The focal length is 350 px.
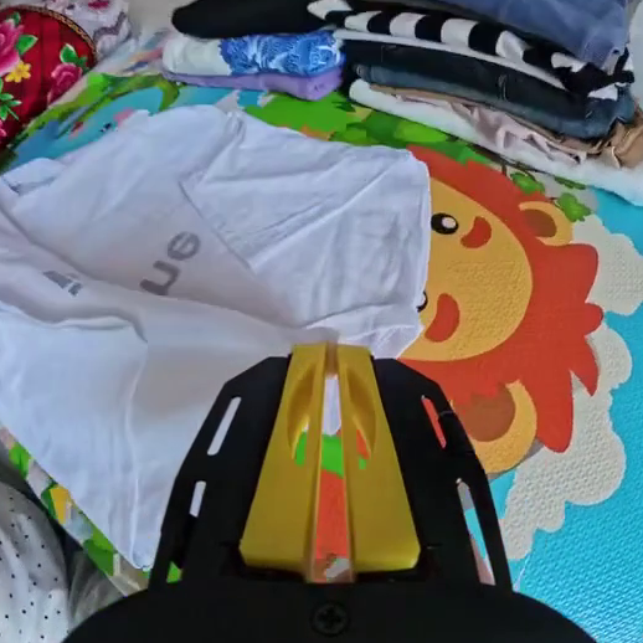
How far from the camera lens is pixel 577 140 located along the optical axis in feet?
1.091

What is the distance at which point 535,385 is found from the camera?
10.48 inches

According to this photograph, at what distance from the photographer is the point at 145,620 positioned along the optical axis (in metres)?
0.039

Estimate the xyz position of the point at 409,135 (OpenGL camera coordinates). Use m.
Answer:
(0.119, 0.258, -0.440)

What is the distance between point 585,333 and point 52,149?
95.1cm

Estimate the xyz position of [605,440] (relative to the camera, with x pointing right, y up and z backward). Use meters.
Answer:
(0.250, -0.099, -0.234)

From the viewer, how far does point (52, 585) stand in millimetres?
338

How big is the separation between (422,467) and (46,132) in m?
0.997

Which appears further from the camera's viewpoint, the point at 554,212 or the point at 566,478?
the point at 554,212

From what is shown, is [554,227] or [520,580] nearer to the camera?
[520,580]

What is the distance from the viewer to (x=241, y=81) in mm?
522

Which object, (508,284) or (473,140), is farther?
(473,140)

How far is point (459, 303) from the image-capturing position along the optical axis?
310mm

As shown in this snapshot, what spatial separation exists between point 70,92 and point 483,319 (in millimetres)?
1131

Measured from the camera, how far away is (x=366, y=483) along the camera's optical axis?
70mm

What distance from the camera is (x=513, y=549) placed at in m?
0.209

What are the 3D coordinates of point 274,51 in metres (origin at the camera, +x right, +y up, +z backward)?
(-0.070, 0.398, -0.430)

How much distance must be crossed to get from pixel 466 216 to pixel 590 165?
0.199 meters

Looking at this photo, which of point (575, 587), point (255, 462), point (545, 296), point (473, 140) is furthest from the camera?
point (473, 140)

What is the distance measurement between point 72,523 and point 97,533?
3.0 centimetres

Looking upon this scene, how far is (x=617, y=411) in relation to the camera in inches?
9.55

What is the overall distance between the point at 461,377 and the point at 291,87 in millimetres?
492

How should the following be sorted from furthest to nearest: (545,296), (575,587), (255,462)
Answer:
(545,296), (575,587), (255,462)
